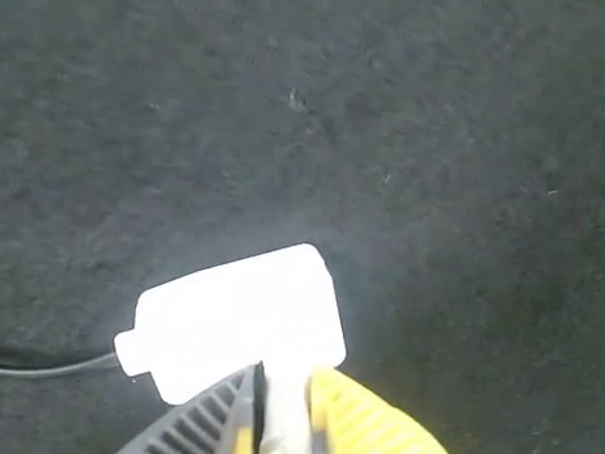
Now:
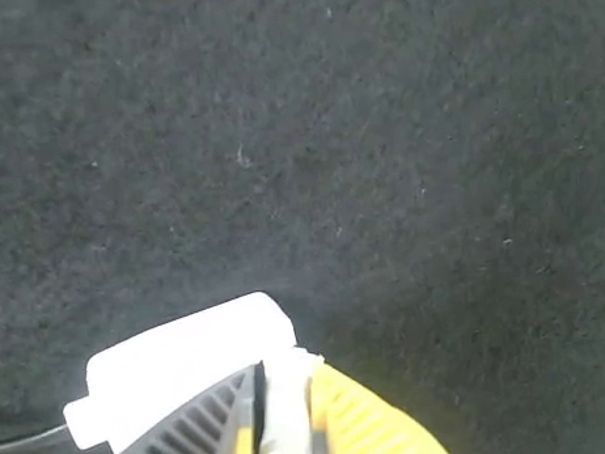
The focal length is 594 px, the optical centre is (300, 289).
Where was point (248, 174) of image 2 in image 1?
[300, 118]
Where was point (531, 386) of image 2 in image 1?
[571, 342]
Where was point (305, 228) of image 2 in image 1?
[354, 175]
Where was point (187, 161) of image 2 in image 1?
[242, 105]
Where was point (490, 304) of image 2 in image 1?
[533, 256]
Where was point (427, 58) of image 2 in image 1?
[479, 4]
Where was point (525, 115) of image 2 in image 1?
[574, 64]
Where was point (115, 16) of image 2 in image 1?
out of view
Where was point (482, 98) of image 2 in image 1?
[532, 46]
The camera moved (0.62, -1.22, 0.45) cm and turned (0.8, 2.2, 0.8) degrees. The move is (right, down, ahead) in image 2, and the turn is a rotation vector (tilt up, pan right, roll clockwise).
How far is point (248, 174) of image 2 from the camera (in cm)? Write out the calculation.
Match in image 1: (300, 118)
Lens distortion: small
With the camera's turn undone = (300, 118) rotated by (-0.8, -2.2, -0.8) degrees = (275, 127)
Parallax in y = 127 − 174 = -47 px
Pixels from centre = 127 − 289 = -162 px
Depth = (focal length × move down − pixels from centre × move ahead) / parallax = (594 × (-1.22) − (-162) × 0.45) / (-47) = (-724.68 − (-72.9)) / (-47) = -651.78 / (-47) = 13.9 cm
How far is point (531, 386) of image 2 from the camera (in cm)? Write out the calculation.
Match in image 1: (571, 342)
Lens distortion: small
With the camera's turn undone = (571, 342) rotated by (-0.8, -2.2, -0.8) degrees = (545, 346)
Parallax in y = 346 − 386 = -40 px
Pixels from centre = 346 − 289 = 57 px
Depth = (focal length × move down − pixels from centre × move ahead) / parallax = (594 × (-1.22) − 57 × 0.45) / (-40) = (-724.68 − 25.65) / (-40) = -750.33 / (-40) = 18.8 cm
